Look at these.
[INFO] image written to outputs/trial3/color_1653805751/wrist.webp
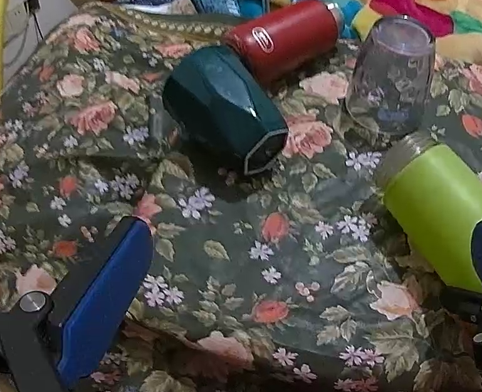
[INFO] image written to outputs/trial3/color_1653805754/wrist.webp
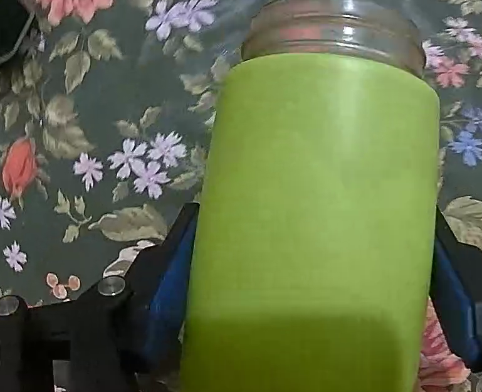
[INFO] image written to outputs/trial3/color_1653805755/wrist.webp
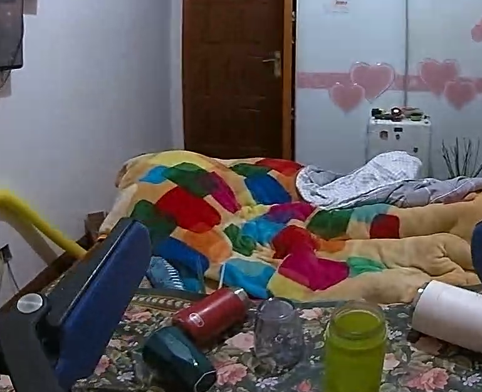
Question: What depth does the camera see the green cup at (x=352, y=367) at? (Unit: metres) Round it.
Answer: ~0.35 meters

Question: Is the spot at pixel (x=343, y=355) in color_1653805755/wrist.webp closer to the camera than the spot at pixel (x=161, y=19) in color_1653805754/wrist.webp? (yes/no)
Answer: no

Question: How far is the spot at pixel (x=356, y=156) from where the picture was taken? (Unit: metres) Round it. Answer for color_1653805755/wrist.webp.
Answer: ~2.39 meters

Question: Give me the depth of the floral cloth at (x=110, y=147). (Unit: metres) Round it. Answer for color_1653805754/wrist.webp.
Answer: ~0.14 meters

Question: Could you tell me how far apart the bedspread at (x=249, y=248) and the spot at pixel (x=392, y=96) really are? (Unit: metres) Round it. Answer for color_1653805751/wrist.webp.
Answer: ~0.16 meters

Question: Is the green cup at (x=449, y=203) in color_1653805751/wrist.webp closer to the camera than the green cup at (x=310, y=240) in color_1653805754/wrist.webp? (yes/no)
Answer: no

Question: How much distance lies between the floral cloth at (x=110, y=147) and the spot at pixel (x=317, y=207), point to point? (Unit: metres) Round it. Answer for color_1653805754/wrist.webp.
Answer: ~0.10 meters

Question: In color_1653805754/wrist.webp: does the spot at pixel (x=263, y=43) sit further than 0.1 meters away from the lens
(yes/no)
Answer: no

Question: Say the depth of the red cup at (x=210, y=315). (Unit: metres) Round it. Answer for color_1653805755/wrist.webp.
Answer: ~0.57 meters

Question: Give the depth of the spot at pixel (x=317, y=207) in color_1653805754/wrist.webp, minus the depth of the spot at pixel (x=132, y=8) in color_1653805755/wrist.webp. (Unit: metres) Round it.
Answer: -2.18 meters

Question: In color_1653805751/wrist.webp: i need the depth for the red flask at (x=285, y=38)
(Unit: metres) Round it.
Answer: ~0.32 meters

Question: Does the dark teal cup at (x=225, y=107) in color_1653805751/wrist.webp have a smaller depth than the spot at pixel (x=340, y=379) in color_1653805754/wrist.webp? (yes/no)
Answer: no

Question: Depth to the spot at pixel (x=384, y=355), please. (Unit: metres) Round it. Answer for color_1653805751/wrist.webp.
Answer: ~0.22 meters

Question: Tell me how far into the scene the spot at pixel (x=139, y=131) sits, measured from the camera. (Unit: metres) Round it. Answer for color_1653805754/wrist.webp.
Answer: ~0.14 meters

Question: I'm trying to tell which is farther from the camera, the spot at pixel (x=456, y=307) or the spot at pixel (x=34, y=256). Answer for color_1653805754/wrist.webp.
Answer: the spot at pixel (x=34, y=256)

